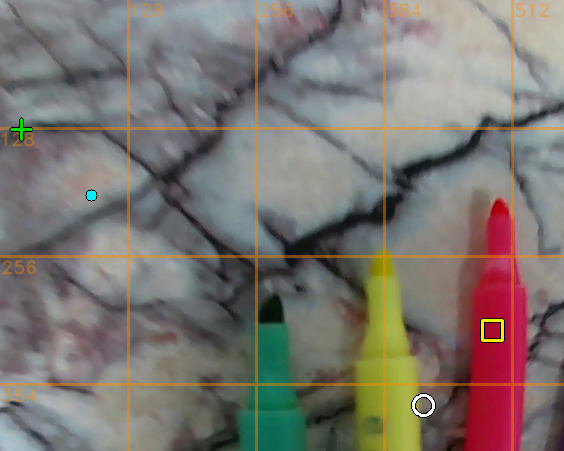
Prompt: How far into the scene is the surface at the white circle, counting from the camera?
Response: About 0.123 m from the camera.

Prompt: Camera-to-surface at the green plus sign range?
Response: 0.131 m.

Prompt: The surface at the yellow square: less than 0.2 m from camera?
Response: Yes

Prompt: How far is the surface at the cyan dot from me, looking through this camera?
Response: 0.128 m from the camera.

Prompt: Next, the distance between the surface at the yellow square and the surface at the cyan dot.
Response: approx 0.108 m

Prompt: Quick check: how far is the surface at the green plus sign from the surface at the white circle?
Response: About 0.133 m, straight-line.

